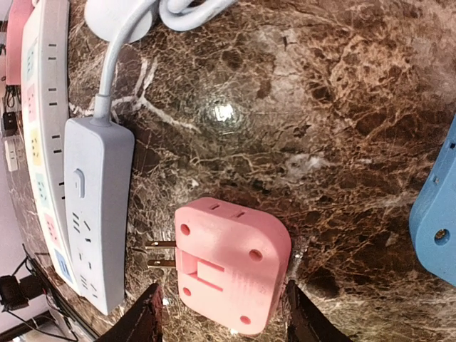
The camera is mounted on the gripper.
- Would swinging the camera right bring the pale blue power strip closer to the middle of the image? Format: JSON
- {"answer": "yes"}
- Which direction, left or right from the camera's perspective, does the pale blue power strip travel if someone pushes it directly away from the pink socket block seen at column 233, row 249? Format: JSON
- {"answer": "right"}
